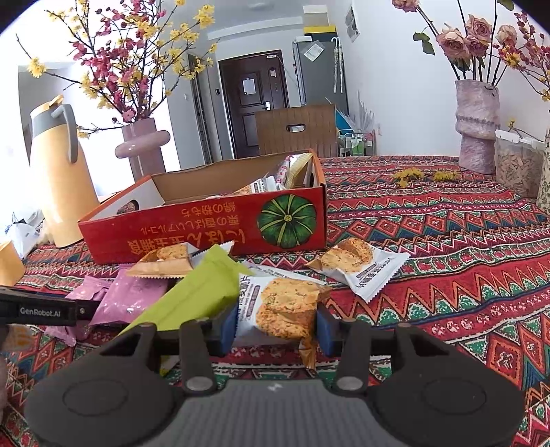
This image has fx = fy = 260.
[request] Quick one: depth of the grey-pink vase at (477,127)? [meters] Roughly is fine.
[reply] Somewhere near 0.41 m.
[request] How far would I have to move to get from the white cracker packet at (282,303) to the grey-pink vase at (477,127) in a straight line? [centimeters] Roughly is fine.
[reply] 64 cm
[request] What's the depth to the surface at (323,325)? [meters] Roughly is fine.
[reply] Estimated at 0.11 m.
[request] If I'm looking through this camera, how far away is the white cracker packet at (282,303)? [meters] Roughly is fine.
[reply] Looks like 0.13 m.
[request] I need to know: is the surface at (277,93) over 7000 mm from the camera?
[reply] no
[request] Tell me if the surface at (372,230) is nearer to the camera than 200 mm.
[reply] no
